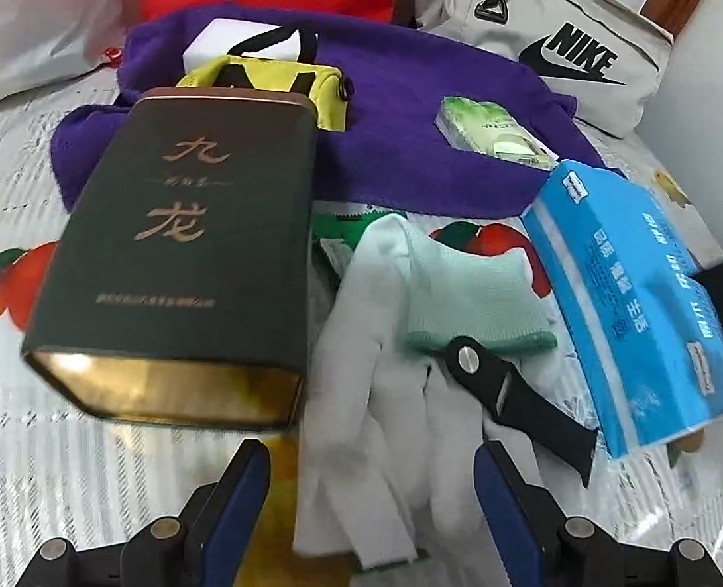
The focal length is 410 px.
distance from the dark green tin near (x=179, y=254) to the yellow pouch near (x=273, y=81) is roughly 166 millimetres
Going straight from the spot at (x=197, y=439) to the white gloves near (x=379, y=386) covers 68 millimetres.
Relative to the camera, the blue tissue pack near (x=631, y=295) sits at a depth of 156 millimetres.
